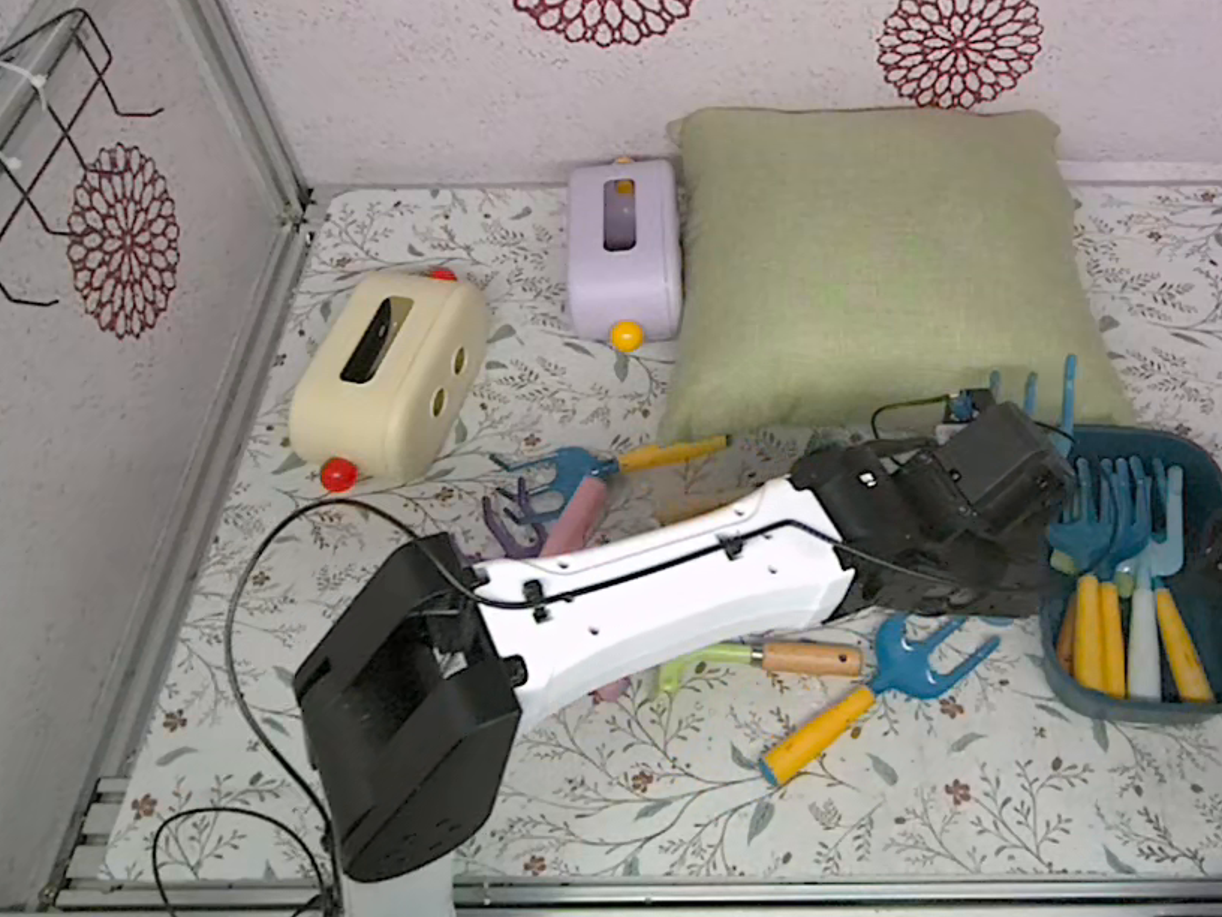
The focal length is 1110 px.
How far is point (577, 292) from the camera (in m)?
1.05
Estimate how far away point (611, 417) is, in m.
1.05
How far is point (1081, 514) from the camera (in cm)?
96.4
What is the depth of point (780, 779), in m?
0.83
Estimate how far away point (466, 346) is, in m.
1.03
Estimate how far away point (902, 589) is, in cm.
58.5
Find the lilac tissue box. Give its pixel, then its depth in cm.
(625, 210), 108.5 cm
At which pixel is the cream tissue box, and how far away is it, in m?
(391, 381), 0.959 m
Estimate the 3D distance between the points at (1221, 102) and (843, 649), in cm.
73.3
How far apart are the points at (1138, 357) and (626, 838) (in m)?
0.65
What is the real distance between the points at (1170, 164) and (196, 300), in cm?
105.1
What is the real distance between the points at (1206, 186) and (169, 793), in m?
1.15
